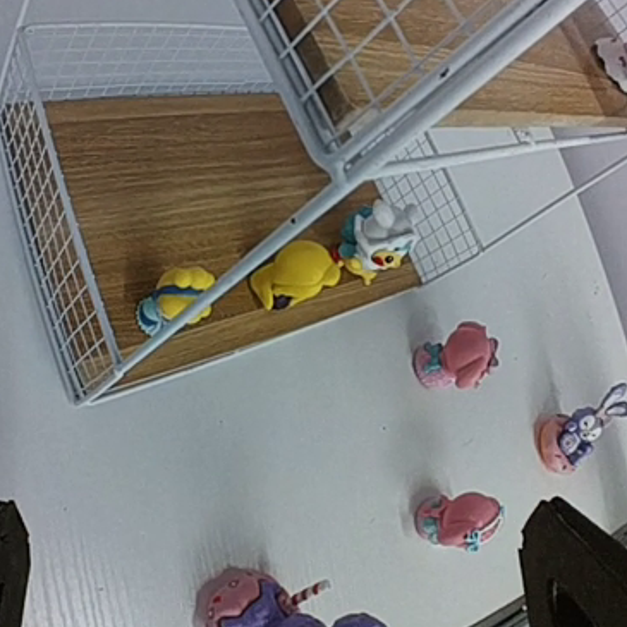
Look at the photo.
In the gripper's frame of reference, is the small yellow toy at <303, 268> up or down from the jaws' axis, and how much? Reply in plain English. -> The gripper's vertical error to the small yellow toy at <303, 268>, expressed in its own frame, is 0.08 meters down.
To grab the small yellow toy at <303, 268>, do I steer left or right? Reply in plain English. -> The lateral correction needed for the small yellow toy at <303, 268> is to the right.
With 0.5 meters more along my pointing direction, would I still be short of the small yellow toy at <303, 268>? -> No
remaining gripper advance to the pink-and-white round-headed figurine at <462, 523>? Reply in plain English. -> To be level with the pink-and-white round-headed figurine at <462, 523>, the gripper must still advance 0.17 meters.
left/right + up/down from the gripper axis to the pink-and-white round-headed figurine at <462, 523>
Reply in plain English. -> The in-plane displacement from the gripper axis to the pink-and-white round-headed figurine at <462, 523> amounts to 0.12 meters right and 0.23 meters down.
